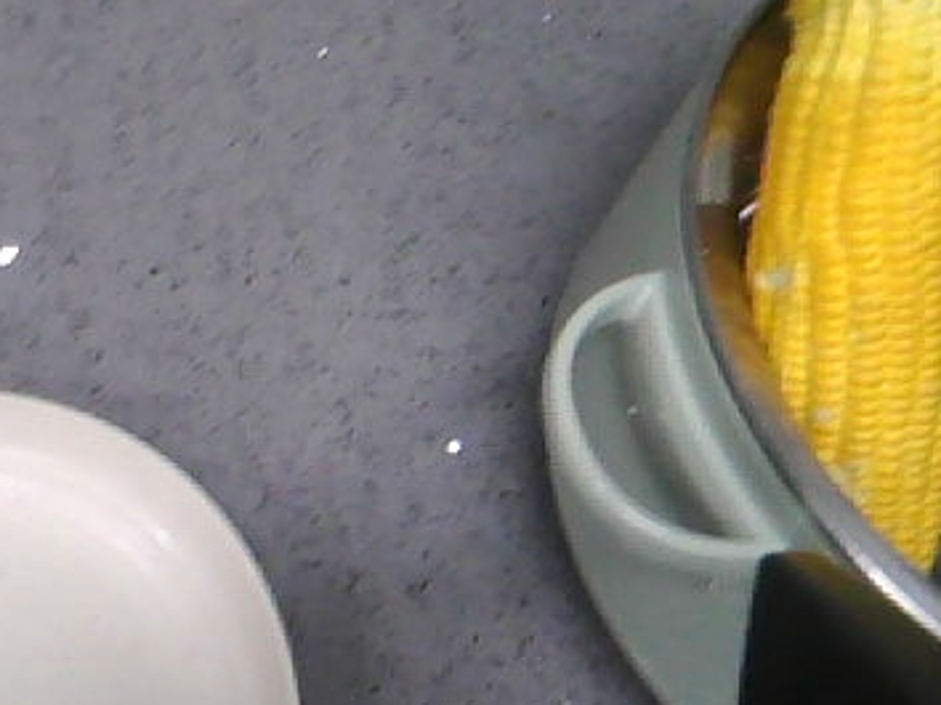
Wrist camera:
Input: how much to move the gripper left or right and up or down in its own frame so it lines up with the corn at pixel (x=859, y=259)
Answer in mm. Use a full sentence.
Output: The in-plane displacement from the gripper axis to the corn at pixel (x=859, y=259) amounts to 116 mm right and 22 mm down.
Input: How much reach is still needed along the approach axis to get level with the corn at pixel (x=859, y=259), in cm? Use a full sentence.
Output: Ignoring sideways offset, the corn at pixel (x=859, y=259) is ahead of the fingertips along the tool axis by 17.4 cm.
